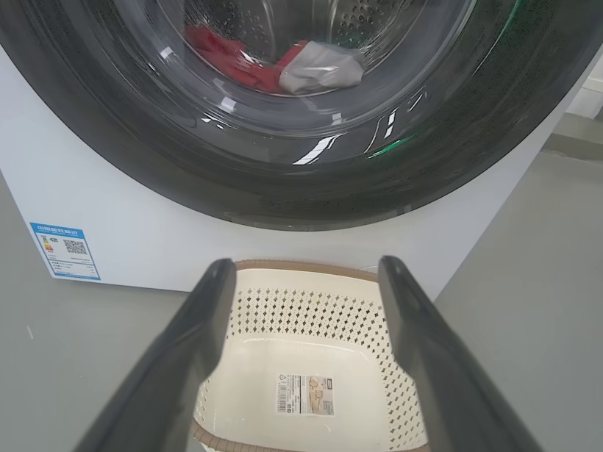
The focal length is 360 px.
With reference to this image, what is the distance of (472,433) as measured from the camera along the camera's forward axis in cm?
5.7

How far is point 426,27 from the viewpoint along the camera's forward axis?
34.2cm

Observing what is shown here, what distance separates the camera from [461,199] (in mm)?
445

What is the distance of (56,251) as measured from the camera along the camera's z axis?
1.687 feet

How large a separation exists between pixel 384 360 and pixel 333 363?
7.9cm

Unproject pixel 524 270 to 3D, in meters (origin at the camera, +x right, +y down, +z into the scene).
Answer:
(0.510, 0.104, 0.800)

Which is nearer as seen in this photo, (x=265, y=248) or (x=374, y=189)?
(x=374, y=189)

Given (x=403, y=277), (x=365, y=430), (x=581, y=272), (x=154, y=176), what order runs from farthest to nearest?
(x=581, y=272) > (x=365, y=430) > (x=154, y=176) > (x=403, y=277)

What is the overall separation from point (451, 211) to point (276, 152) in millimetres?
241

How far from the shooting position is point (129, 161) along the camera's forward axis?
0.37 m

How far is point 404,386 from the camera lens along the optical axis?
47.9 cm

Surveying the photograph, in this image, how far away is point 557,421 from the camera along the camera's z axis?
0.54 metres

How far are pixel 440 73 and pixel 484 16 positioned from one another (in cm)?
5.4

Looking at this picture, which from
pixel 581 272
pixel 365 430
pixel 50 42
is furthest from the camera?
pixel 581 272

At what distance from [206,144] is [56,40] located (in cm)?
14.6

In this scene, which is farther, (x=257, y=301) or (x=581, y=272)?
(x=581, y=272)

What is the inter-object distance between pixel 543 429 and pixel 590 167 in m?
1.17

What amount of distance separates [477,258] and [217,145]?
2.198ft

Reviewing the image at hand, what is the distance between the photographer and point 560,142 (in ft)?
4.28

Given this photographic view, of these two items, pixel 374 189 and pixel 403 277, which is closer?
pixel 403 277

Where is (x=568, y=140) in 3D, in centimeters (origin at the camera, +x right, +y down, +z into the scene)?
(98.7, -31.8, 129.7)

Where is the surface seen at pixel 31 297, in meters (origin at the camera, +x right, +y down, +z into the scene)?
(-0.425, 0.113, 0.555)

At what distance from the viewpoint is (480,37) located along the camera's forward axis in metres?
0.30
